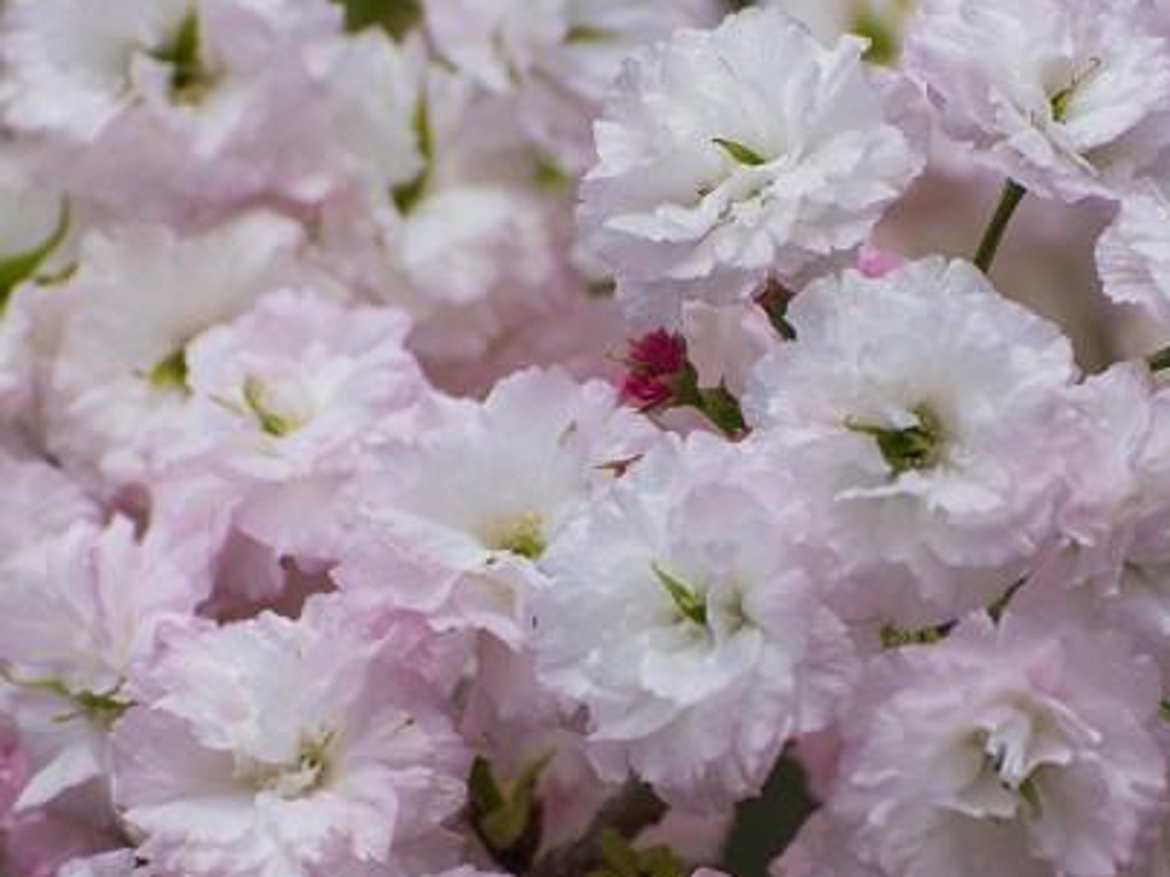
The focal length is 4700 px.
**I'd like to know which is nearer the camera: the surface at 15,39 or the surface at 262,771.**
the surface at 262,771

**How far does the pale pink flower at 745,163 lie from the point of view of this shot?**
approximately 0.517 m

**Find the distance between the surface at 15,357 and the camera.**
approximately 0.580 m

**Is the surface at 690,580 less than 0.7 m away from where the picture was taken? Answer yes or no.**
yes

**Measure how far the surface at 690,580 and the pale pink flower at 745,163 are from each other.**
approximately 0.055 m

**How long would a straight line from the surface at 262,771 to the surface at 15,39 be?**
approximately 0.127 m

